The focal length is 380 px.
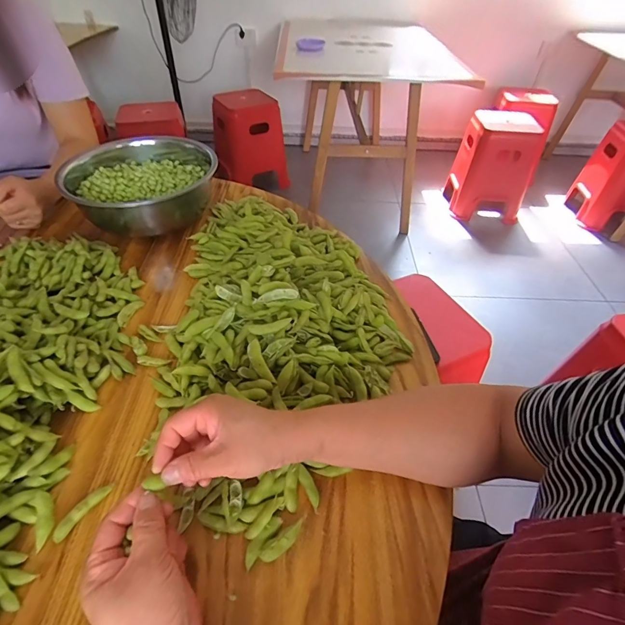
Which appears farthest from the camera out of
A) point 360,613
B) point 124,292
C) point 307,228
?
point 307,228

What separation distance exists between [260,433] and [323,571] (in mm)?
138

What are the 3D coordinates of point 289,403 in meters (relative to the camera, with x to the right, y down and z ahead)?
(-0.026, 0.102, 0.428)

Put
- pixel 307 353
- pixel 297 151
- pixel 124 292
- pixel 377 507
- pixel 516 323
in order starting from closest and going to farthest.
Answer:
pixel 377 507, pixel 307 353, pixel 124 292, pixel 516 323, pixel 297 151

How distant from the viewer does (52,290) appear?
1.819 ft

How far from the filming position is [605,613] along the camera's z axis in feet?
0.63

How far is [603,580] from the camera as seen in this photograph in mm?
199

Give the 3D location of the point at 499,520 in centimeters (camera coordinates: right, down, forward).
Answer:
(39.2, 43.7, 80.1)

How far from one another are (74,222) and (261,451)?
62.9cm

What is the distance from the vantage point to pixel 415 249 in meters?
2.15

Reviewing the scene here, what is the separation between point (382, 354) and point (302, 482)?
0.19 metres

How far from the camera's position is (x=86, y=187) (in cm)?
67.4

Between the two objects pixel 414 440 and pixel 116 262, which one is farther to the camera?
pixel 116 262

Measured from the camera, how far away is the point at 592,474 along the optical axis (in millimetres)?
247

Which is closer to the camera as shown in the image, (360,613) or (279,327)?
(360,613)

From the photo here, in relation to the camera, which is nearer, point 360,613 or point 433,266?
point 360,613

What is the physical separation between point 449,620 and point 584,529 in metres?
0.30

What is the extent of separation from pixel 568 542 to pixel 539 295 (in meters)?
2.00

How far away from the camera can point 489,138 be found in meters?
2.28

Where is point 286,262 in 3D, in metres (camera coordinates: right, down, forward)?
(-0.037, -0.072, 0.548)

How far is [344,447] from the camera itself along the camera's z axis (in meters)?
0.35

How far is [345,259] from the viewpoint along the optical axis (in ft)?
2.00

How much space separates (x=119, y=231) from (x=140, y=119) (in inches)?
65.05
